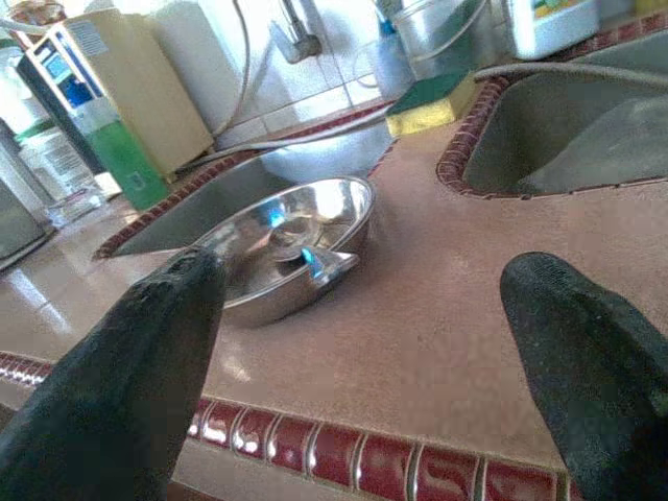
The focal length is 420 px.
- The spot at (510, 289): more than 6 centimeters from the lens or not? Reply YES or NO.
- YES
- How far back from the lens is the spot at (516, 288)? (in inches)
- I'd say 3.8 inches.
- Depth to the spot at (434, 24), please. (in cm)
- 46.6 centimeters or so.
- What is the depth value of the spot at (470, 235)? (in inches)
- I'd say 8.3 inches.
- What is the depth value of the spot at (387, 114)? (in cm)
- Estimated at 42.0 centimeters.
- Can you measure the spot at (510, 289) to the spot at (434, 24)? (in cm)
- Just about 45.2 centimeters.
